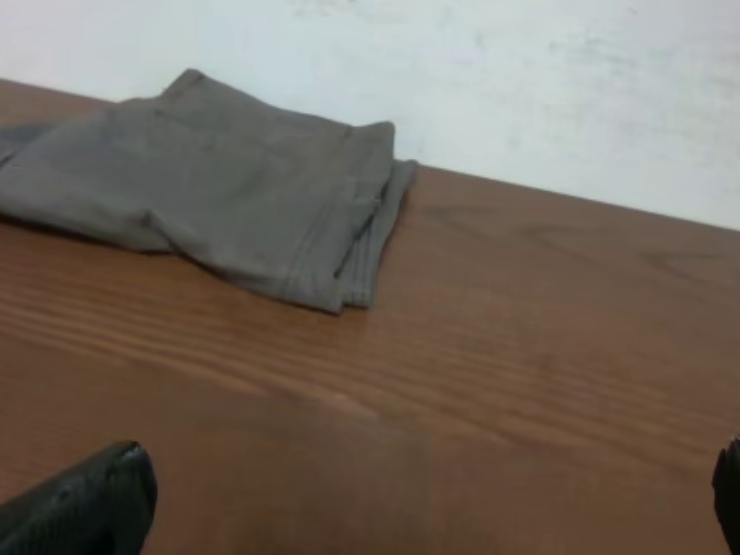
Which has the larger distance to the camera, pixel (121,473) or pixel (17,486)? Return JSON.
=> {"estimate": "pixel (17,486)"}
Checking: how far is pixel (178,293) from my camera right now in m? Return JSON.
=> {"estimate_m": 0.390}
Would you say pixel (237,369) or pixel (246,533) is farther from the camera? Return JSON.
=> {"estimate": "pixel (237,369)"}
